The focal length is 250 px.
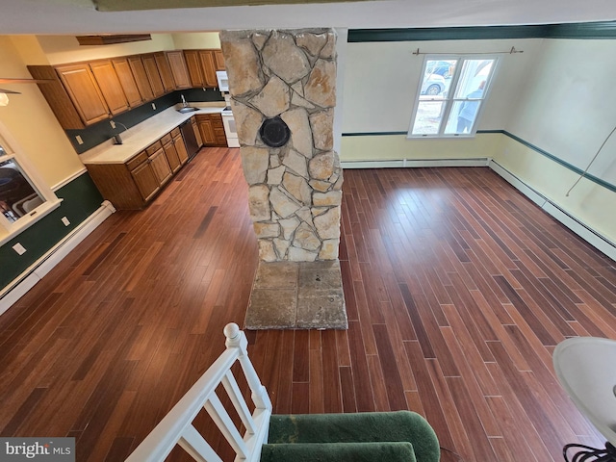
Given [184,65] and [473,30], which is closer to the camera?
[473,30]

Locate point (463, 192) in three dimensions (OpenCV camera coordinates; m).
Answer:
(2.61, -0.66, 4.18)

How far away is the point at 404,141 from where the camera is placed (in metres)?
4.74

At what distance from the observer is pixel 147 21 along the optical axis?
579 millimetres

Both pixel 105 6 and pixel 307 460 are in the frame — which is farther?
pixel 307 460

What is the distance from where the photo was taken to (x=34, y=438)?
5.47ft

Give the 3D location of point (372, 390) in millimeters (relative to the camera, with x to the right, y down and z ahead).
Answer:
(487, 1193, 1859)

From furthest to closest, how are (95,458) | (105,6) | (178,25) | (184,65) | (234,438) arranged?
(184,65) → (95,458) → (234,438) → (178,25) → (105,6)

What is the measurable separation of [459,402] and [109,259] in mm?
3871

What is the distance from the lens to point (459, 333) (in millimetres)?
2199

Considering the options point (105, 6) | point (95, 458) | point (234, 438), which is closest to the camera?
point (105, 6)

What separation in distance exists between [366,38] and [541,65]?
2726 mm

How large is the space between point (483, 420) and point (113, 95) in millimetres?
5737

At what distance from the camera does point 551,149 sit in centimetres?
361

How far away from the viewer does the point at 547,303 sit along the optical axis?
2410mm

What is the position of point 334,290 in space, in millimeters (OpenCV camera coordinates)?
(273, 611, 2561)

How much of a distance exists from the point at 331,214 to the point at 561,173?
349 cm

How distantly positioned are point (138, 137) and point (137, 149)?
694 millimetres

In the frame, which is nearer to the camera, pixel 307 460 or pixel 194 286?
pixel 307 460

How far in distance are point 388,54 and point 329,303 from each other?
156 inches

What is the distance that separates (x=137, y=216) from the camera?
12.5ft

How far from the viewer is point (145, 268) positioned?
292 cm

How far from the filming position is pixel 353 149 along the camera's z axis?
484 centimetres
